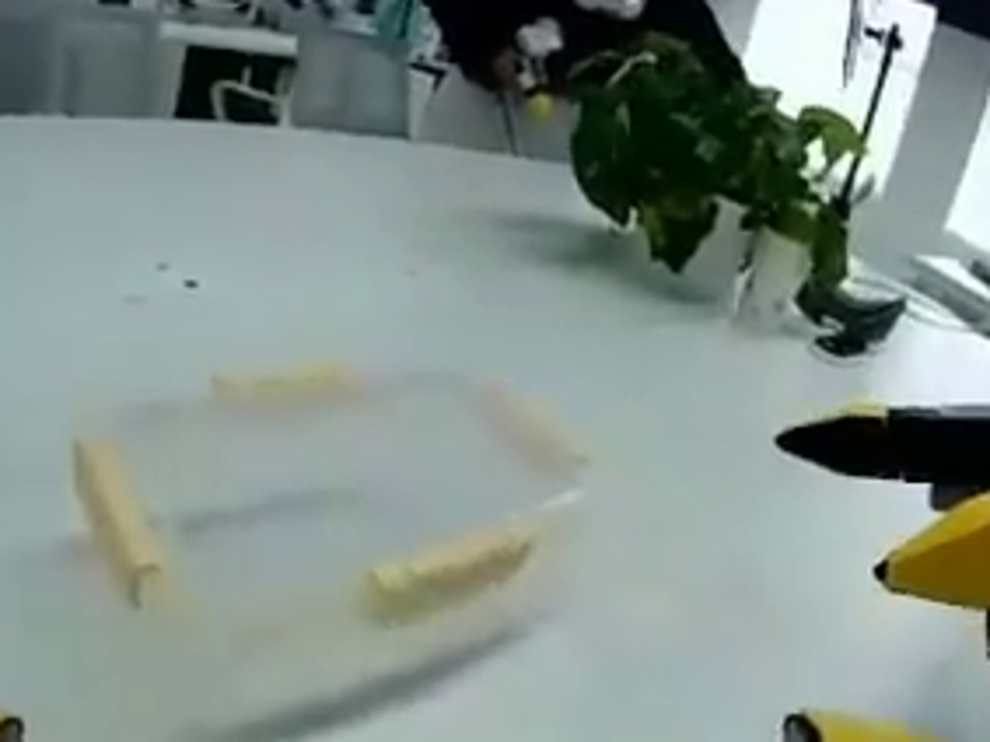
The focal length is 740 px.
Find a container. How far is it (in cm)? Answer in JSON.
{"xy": [313, 537], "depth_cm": 31.8}
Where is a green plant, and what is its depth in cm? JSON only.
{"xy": [680, 141], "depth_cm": 74.4}
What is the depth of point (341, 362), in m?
0.470
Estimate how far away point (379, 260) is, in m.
0.660
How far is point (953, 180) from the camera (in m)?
4.038
